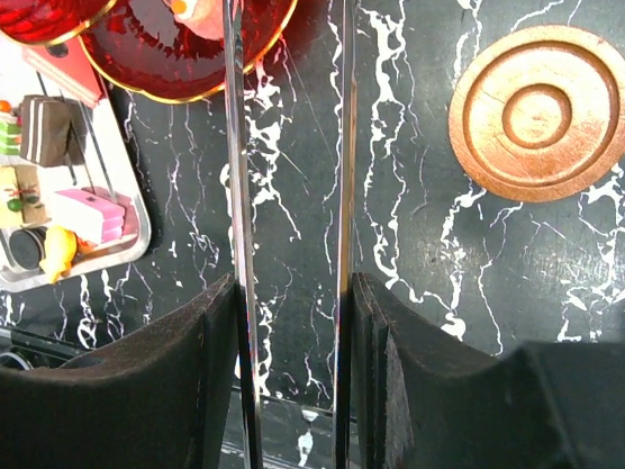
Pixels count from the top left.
A hand reaching in from which edge of the photo is more likely to knock the pink block sweet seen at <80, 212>, right or left?
1. left 2. right
Answer: 1.
To hold on to the pink block sweet with a single half-width crop, which side should I cut away, left or right?
1. left 2. right
Answer: 2.
Suppose the planner flips the frame vertically. Which side, right or left, holds the brown saucer seen at <545, 107>?
1. left 2. right
Answer: 2.
